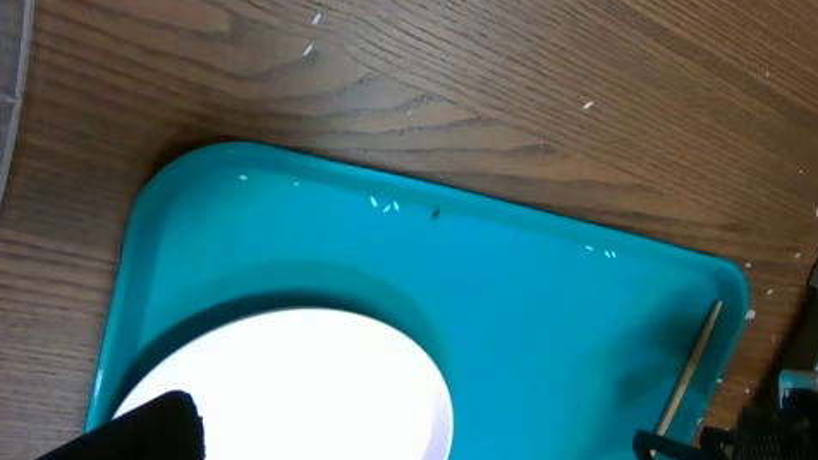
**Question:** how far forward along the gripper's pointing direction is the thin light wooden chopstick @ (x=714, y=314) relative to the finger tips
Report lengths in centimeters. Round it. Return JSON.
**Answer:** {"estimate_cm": 28}

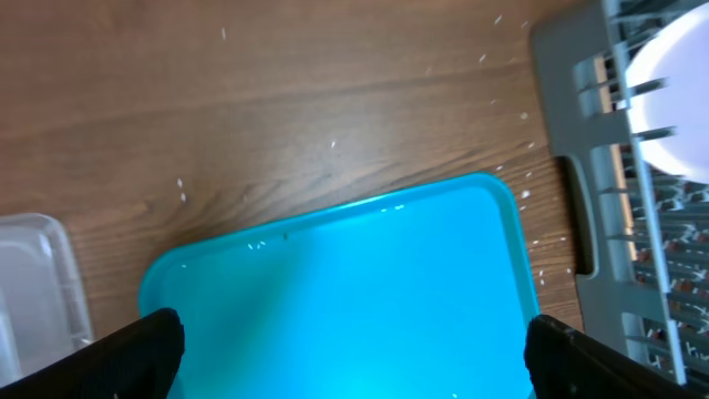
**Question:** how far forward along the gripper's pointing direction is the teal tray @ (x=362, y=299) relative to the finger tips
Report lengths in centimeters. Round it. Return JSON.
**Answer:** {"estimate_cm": 23}

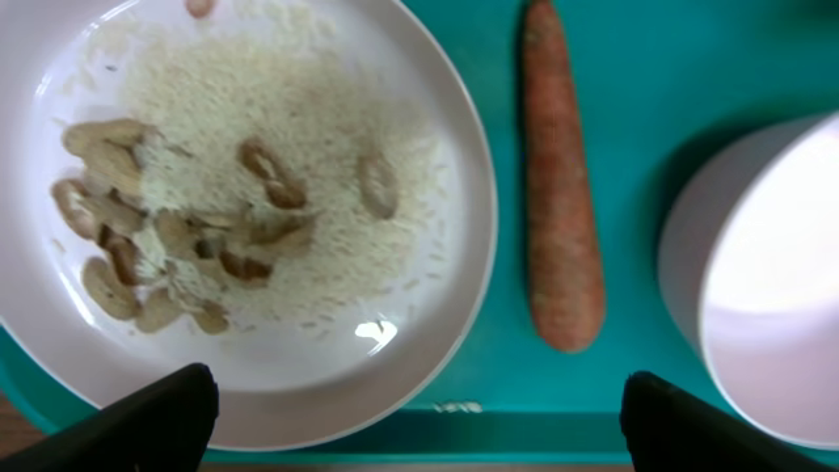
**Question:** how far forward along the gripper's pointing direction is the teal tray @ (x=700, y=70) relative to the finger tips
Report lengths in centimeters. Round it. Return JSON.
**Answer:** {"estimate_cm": 10}

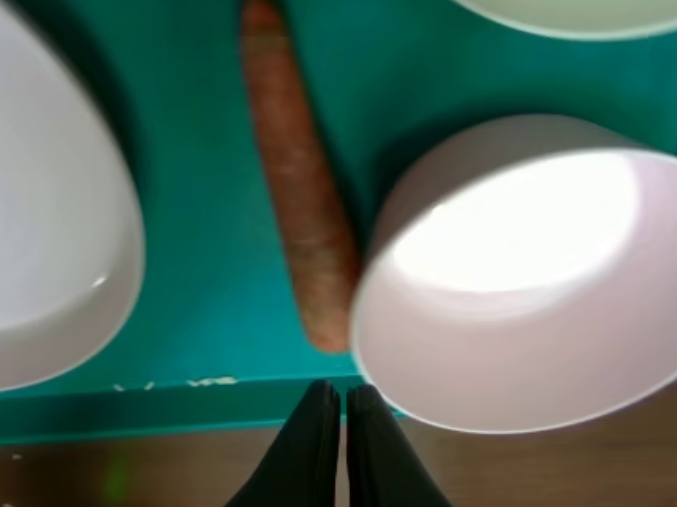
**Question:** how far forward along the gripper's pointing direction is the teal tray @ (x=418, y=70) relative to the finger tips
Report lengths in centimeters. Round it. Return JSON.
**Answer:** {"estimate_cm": 9}

